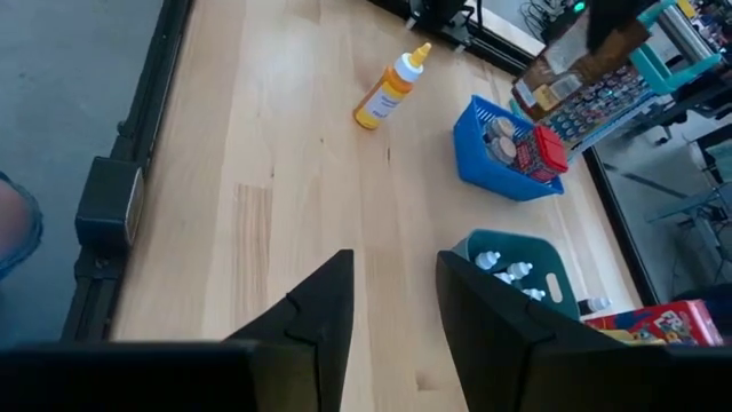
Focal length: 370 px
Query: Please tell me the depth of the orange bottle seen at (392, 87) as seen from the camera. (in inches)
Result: Looks like 15.4 inches.
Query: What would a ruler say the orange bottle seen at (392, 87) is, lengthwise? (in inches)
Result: Maybe 4.6 inches.
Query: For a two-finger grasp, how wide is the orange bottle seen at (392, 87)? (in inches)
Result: Around 1.3 inches across.
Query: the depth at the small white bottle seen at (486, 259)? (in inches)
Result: 15.4 inches, roughly.
